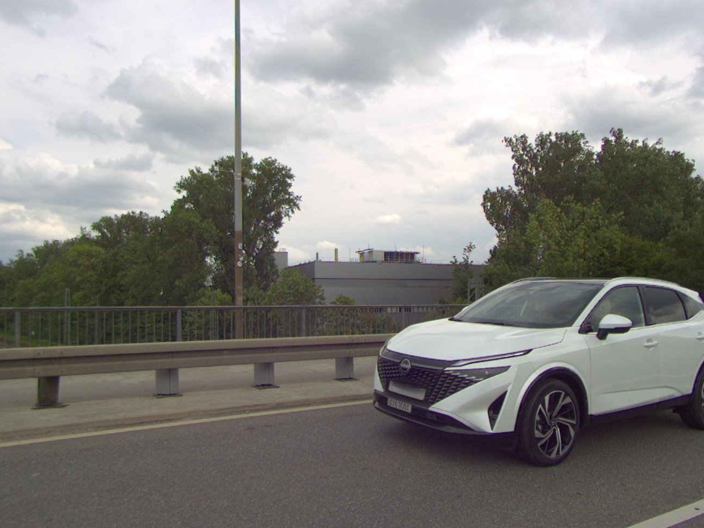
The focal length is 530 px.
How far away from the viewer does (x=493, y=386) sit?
186 inches

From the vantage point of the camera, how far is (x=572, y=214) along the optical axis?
53715 mm

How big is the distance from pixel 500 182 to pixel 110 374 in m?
79.3

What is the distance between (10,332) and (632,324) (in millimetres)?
8233

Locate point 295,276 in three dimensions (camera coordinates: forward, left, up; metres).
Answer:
(62.46, 6.73, -1.49)

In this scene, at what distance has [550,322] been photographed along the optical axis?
520 cm

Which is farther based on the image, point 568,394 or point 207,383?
point 207,383

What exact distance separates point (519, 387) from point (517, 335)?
502 millimetres

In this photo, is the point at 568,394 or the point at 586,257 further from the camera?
the point at 586,257

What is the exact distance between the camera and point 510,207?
8067 centimetres

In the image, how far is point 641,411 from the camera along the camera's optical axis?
6.34 metres

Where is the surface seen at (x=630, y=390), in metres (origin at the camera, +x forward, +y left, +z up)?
(5.25, -2.67, -1.18)

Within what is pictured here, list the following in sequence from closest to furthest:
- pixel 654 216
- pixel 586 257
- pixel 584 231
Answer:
pixel 586 257 → pixel 584 231 → pixel 654 216

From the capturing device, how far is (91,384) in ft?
21.8

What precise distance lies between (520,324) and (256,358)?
3522 millimetres

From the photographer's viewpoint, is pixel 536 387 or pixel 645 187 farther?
pixel 645 187

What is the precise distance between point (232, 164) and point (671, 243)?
5444 centimetres

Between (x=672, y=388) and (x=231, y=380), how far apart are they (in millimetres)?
5183

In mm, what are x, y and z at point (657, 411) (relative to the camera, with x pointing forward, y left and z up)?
(6395, -3564, -1673)

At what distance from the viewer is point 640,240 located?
55830 mm

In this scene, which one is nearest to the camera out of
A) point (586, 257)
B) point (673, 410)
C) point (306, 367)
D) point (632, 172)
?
point (673, 410)

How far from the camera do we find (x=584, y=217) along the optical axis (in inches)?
2092

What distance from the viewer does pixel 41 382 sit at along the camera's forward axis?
665cm
